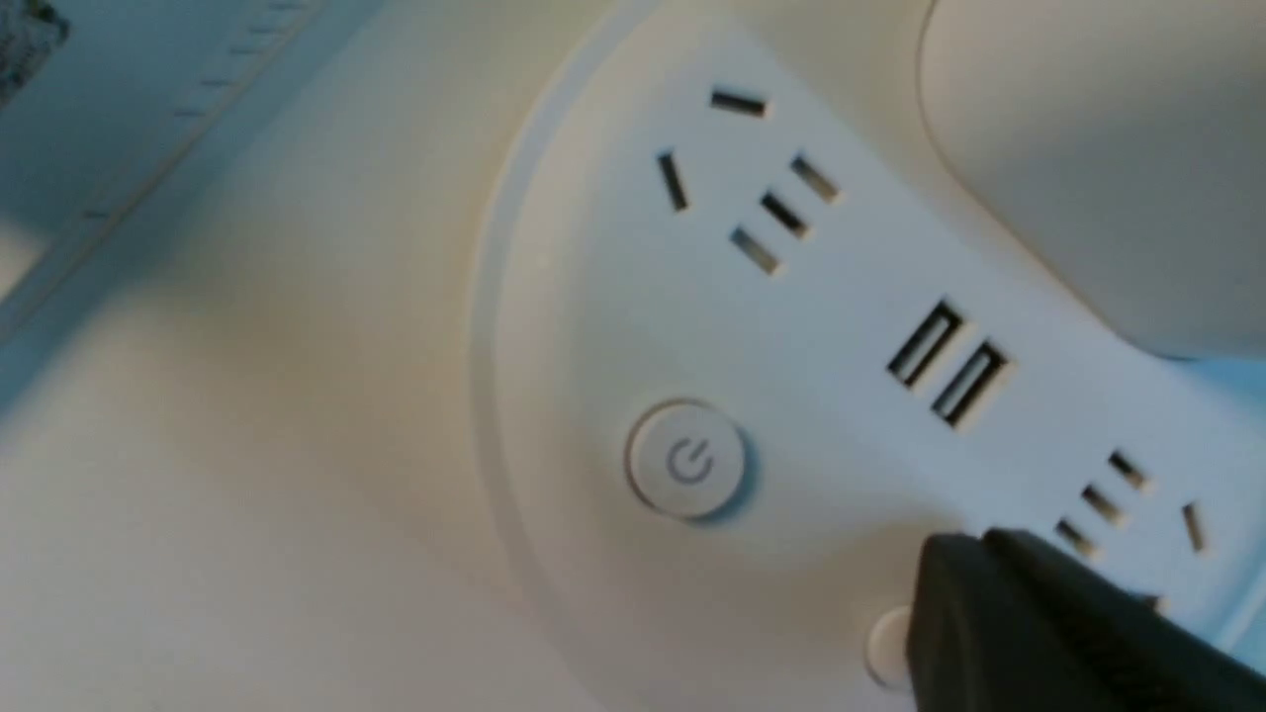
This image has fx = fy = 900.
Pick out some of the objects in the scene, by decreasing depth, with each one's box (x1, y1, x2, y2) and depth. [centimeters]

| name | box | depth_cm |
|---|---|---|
| white power strip | [471, 2, 1266, 710] | 11.8 |
| white plastic adapter | [919, 0, 1266, 359] | 9.4 |

